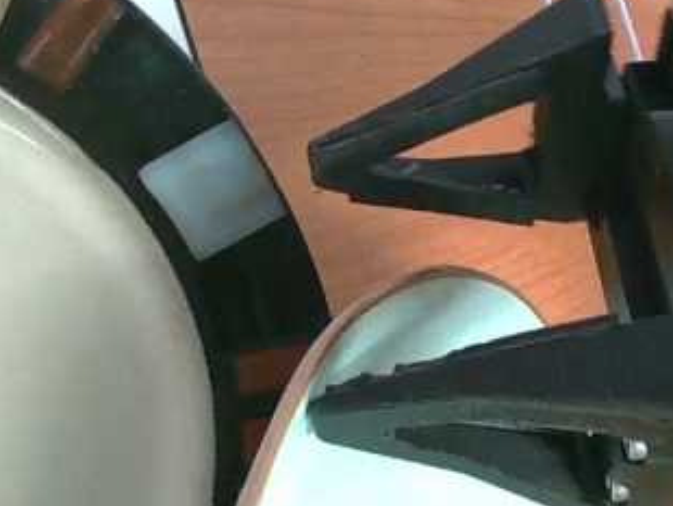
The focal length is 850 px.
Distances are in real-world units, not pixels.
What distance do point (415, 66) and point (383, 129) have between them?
13.6cm

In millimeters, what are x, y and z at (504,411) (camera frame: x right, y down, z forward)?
(31, 29, 152)

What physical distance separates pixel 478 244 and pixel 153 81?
156 mm

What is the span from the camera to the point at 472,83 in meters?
0.195

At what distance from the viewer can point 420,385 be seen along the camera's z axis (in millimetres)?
159

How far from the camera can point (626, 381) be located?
14.1cm

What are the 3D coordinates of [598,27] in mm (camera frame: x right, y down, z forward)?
(59, -51, 186)

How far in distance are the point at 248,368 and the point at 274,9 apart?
0.135 m

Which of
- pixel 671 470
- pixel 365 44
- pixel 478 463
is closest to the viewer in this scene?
pixel 671 470

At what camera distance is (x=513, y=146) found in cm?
35.2

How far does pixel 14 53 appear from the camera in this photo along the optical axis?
0.195 metres

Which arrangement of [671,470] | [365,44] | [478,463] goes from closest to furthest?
[671,470], [478,463], [365,44]

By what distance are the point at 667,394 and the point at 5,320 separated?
0.442ft

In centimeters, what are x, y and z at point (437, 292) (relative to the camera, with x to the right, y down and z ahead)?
(2.4, 0.9, 20.1)

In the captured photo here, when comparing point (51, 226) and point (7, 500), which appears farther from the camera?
point (51, 226)

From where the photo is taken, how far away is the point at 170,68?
21.0 centimetres

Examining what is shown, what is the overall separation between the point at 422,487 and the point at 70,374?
3.26 inches

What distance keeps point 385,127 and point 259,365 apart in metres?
0.065

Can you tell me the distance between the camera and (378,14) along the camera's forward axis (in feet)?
1.060

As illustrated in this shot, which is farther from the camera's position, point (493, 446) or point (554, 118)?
point (554, 118)

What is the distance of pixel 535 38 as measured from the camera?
0.636ft

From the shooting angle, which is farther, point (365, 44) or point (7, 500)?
point (365, 44)

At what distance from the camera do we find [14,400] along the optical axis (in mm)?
184
